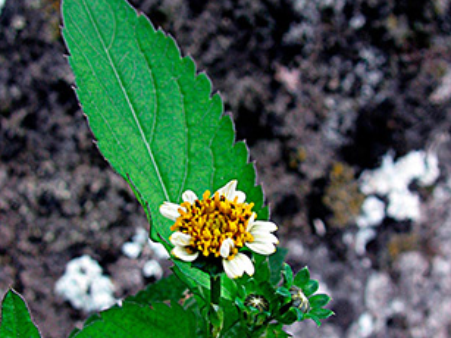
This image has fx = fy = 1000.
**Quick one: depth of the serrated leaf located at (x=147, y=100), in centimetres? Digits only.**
12.7

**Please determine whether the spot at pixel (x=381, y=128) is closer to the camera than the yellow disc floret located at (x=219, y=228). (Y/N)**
N.

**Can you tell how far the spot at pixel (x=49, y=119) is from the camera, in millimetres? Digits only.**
161

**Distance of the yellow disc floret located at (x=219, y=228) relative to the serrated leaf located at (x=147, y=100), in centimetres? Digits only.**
2.5

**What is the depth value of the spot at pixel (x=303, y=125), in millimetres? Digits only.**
172

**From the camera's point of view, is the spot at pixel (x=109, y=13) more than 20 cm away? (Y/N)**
N.

